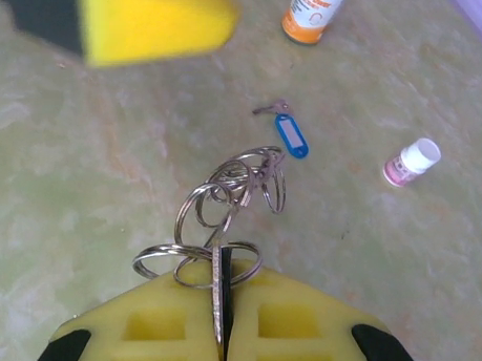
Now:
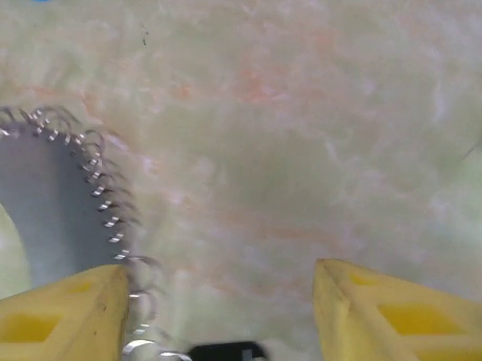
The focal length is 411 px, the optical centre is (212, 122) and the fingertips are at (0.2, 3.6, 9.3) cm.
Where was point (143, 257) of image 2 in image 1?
out of view
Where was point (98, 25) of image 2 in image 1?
[318, 201]
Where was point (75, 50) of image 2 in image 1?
[294, 207]
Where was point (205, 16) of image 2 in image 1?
[396, 249]
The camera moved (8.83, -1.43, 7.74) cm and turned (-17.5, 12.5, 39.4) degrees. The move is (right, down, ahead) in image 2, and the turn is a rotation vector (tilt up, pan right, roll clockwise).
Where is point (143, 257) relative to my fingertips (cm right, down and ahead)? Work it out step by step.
In image 1: out of view, so can't triangulate
Depth ≈ 23.7 cm
Right of the camera = (x - centre x) · depth / focal length = (143 - 212) · 23.7 / 411 = -4.0 cm
Down from the camera = (y - centre y) · depth / focal length = (257 - 122) · 23.7 / 411 = 7.8 cm
From the fingertips = (right, down, depth) - fingertips = (-4.0, 7.8, 23.7) - (0.2, 3.6, 9.3) = (-4.2, 4.2, 14.4) cm
Is that point where the fingertips would close? no
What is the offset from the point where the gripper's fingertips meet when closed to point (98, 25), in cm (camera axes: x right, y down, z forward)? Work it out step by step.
In image 1: (318, 201)
Lens distortion: small
Corrected for the turn = (318, 201) rotated by (17.5, -12.5, -39.4) degrees = (216, 29)
Parallax in x = 216 - 98 = 118 px
Pixels from centre = 216 - 212 = 4 px
Depth = (focal length · move right - pixels from centre · move ahead) / parallax = (411 · 8.83 - 4 · 7.74) / 118 = (3629.13 - 30.96) / 118 = 3598.17 / 118 = 30.5 cm
Right of the camera = (x - centre x) · depth / focal length = (98 - 212) · 30.5 / 411 = -8.5 cm
Down from the camera = (y - centre y) · depth / focal length = (25 - 122) · 30.5 / 411 = -7.2 cm
From the fingertips = (right, down, depth) - fingertips = (-8.5, -7.2, 30.5) - (0.2, 3.6, 9.3) = (-8.7, -10.8, 21.2) cm
Is that point where the fingertips would close? no
